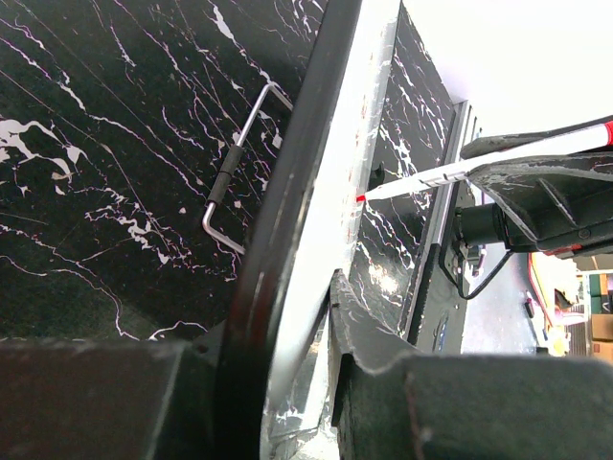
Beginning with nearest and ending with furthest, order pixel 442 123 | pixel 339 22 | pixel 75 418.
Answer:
1. pixel 75 418
2. pixel 339 22
3. pixel 442 123

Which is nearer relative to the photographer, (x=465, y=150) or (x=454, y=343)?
(x=465, y=150)

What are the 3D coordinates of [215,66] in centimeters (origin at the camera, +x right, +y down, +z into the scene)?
(-7.5, -13.6, 30.2)

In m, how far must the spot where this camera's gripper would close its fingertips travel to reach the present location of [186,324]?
0.137

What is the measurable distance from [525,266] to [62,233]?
950mm

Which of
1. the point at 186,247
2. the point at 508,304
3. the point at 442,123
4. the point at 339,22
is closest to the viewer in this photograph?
the point at 339,22

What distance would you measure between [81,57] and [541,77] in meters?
0.756

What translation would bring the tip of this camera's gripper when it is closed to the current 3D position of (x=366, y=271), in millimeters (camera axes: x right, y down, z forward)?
(67, 23, 265)

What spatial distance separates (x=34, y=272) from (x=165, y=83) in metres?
0.152

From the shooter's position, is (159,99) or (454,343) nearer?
(159,99)

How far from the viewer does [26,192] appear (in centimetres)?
19.7

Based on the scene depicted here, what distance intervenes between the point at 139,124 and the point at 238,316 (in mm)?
223

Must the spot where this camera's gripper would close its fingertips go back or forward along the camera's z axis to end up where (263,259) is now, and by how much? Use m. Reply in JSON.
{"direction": "back", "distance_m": 0.077}

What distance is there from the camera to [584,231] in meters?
0.218

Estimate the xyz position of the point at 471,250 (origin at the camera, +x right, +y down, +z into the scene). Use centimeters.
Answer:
(27.6, 2.9, 62.7)

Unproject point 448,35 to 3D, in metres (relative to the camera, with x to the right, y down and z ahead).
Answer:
(0.258, -0.361, 0.677)

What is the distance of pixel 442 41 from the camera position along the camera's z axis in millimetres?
678

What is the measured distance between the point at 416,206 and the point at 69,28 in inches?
17.02

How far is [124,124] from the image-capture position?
9.47 inches

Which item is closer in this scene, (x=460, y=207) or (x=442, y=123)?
(x=460, y=207)

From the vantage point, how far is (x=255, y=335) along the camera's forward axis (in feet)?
0.224

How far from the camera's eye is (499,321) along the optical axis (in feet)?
2.299

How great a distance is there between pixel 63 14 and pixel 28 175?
0.104m

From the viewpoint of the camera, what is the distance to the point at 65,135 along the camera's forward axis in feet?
0.704

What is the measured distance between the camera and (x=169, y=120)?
264 millimetres

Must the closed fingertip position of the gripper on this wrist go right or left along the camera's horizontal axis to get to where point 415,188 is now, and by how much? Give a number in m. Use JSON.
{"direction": "right", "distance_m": 0.064}

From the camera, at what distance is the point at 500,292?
72.9cm
